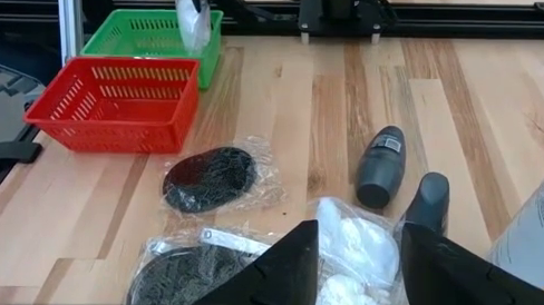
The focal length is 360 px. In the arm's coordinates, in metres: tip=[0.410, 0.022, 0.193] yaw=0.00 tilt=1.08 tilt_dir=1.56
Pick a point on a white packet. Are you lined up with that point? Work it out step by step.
White packet: at (353, 262)
Where the gripper would land if lowered vertically: below the picture
Error right in the picture ≈ 0.012 m
Error up in the picture ≈ 0.072 m
Picture right, in the arm's axes = (cos(yaw), sin(yaw)) = (cos(0.00), sin(0.00)) = (1.000, 0.000)
Picture up, in the arm's axes = (-sin(yaw), cos(yaw)) = (0.000, 1.000)
Move = error right × picture right + error up × picture up = 0.012 × (1.000, 0.000) + 0.072 × (0.000, 1.000) = (0.012, 0.072) m
Goal = tip + move = (0.410, 0.022) + (0.012, 0.072) = (0.422, 0.094) m
Length of the move = √(0.012² + 0.072²) = 0.073 m
Lined up (within 0.02 m)? 0.073 ≥ 0.02, so no
